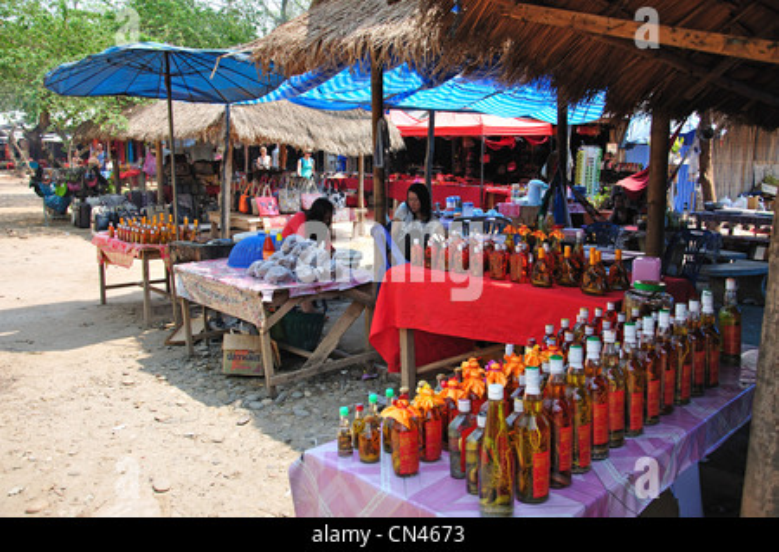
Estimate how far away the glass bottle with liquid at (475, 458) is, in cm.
193.5
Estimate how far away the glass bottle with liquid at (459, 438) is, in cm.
205.7
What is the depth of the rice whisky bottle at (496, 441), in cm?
185.4
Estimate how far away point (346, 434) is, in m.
2.25
